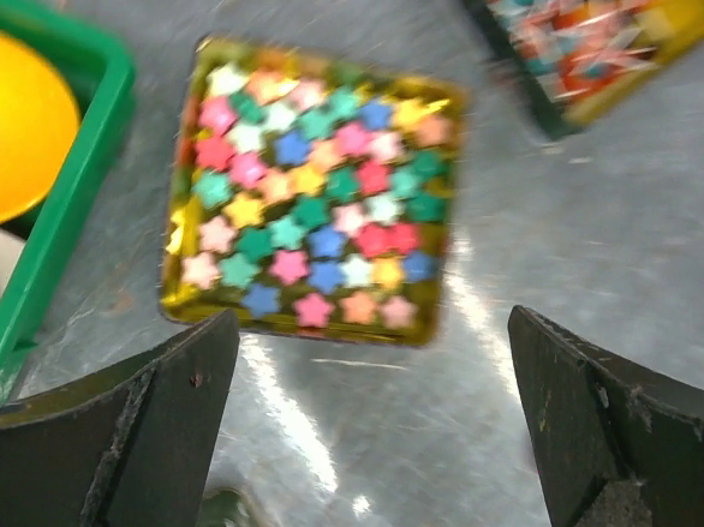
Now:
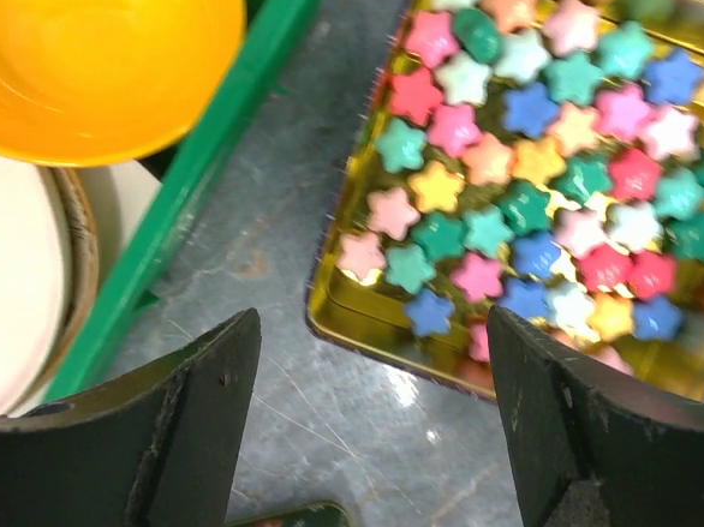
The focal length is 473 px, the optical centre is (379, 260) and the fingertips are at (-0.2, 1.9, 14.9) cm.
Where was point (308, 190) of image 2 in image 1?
[151, 235]
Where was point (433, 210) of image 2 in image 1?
[245, 226]
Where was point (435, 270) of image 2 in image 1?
[256, 268]
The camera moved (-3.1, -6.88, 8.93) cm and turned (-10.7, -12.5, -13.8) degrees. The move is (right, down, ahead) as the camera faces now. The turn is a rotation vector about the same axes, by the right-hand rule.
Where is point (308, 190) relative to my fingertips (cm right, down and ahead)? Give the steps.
Same point in image 1: (151, 235)
Lens distortion: small
Without the rotation = (151, 235) rotated by (10.7, 12.5, 13.8) degrees = (283, 110)
Parallax in y = 110 − 190 = -80 px
Pixels from centre = 110 − 260 = -150 px
Depth = (focal length × move down − pixels from centre × move ahead) ÷ parallax = (473 × (-6.88) − (-150) × 8.93) ÷ (-80) = (-3254.24 − (-1339.5)) ÷ (-80) = -1914.74 ÷ (-80) = 23.9 cm
Right of the camera = (x − centre x) × depth ÷ focal length = (308 − 379) × 23.9 ÷ 473 = -3.6 cm
Down from the camera = (y − centre y) × depth ÷ focal length = (190 − 260) × 23.9 ÷ 473 = -3.5 cm
From the fingertips = (right, down, depth) − fingertips = (-3.6, -3.5, 23.9) − (-0.2, 1.9, 14.9) = (-3.4, -5.4, 9.0) cm
Between the fingers? no
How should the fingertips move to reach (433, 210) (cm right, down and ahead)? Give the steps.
Same point in image 1: (245, 226)
Lens distortion: small
Without the rotation = (245, 226) rotated by (10.7, 12.5, 13.8) degrees = (371, 119)
Parallax in y = 119 − 210 = -91 px
Pixels from centre = 119 − 260 = -141 px
Depth = (focal length × move down − pixels from centre × move ahead) ÷ parallax = (473 × (-6.88) − (-141) × 8.93) ÷ (-91) = (-3254.24 − (-1259.13)) ÷ (-91) = -1995.11 ÷ (-91) = 21.9 cm
Right of the camera = (x − centre x) × depth ÷ focal length = (433 − 379) × 21.9 ÷ 473 = 2.5 cm
Down from the camera = (y − centre y) × depth ÷ focal length = (210 − 260) × 21.9 ÷ 473 = -2.3 cm
From the fingertips = (right, down, depth) − fingertips = (2.5, -2.3, 21.9) − (-0.2, 1.9, 14.9) = (2.7, -4.2, 7.0) cm
Between the fingers? no
